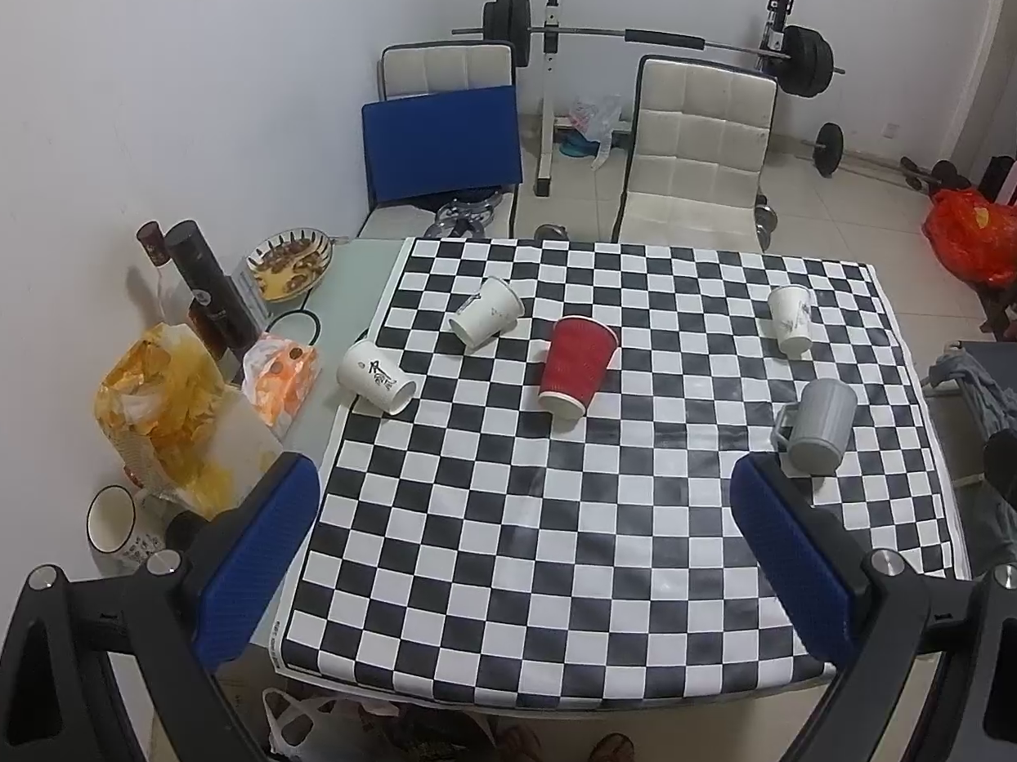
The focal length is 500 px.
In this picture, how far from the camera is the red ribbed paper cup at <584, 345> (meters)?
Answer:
0.62
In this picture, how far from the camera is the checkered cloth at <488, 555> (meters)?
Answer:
0.51
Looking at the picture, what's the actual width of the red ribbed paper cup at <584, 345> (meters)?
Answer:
0.07
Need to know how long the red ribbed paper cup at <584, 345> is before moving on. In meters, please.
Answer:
0.13
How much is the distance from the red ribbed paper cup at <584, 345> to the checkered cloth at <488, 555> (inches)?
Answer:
11
